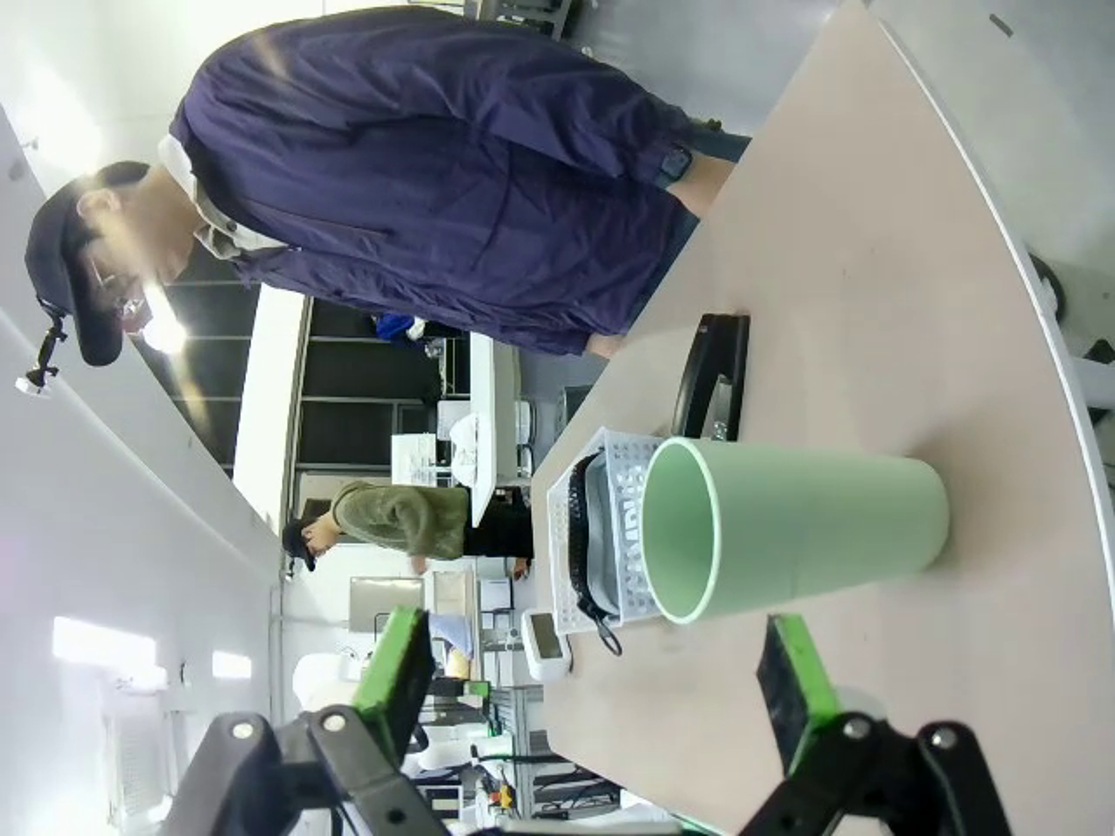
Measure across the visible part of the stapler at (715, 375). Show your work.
True size ≈ 5.1 cm
Edge pixels: (683, 372), (742, 379)
Apparent size = √((742 − 683)² + (379 − 372)²) = 59 px
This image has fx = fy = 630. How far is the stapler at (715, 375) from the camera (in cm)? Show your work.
Depth = focal length × true size ÷ apparent size = 630 × 5.1 ÷ 59 = 54.5 cm
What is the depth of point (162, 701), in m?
2.54
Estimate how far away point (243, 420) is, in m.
4.97
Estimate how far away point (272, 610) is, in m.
4.80
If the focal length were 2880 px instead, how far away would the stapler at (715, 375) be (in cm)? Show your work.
Depth = focal length × true size ÷ apparent size = 2880 × 5.1 ÷ 59 = 248.9 cm
